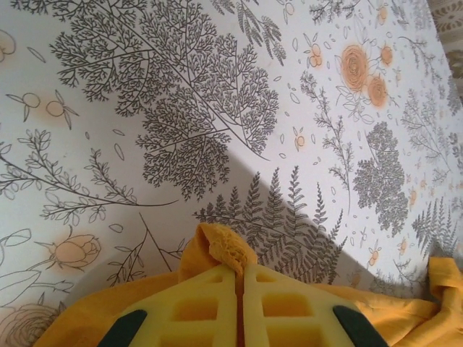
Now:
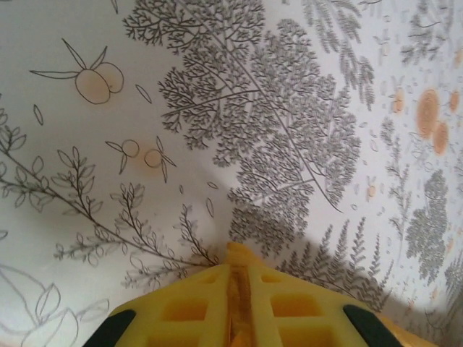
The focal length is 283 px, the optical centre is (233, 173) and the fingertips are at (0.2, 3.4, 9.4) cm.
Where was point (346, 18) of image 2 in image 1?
out of view
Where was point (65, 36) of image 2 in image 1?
out of view
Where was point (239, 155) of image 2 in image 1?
[141, 106]
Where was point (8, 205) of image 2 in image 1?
out of view
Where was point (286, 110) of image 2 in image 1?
[185, 66]
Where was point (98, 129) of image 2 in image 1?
out of view
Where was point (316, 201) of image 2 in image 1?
[235, 149]
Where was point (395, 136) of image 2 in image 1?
[319, 89]
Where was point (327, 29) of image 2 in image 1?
out of view
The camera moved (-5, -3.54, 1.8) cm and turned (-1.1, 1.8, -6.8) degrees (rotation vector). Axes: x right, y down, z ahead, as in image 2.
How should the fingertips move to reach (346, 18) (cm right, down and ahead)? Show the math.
Match in image 1: out of view, so can't triangulate
Estimated depth ≈ 15.3 cm
Right of the camera ≈ 6.2 cm
Down from the camera ≈ -8.5 cm
From the fingertips = (right, down, depth) - fingertips = (6.2, -8.5, 15.3) - (0.2, 3.4, 9.4) = (6.0, -11.9, 5.9) cm
Would the fingertips close on that exact spot? no
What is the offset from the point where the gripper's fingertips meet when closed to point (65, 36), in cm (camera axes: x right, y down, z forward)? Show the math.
Match in image 1: out of view, so can't triangulate
Estimated depth ≈ 8.3 cm
Right of the camera = (x - centre x) * depth / focal length = (65 - 233) * 8.3 / 283 = -4.9 cm
Down from the camera = (y - centre y) * depth / focal length = (36 - 173) * 8.3 / 283 = -4.0 cm
From the fingertips = (right, down, depth) - fingertips = (-4.9, -4.0, 8.3) - (0.2, 3.4, 9.4) = (-5.1, -7.4, -1.1) cm
Would the fingertips close on that exact spot? no
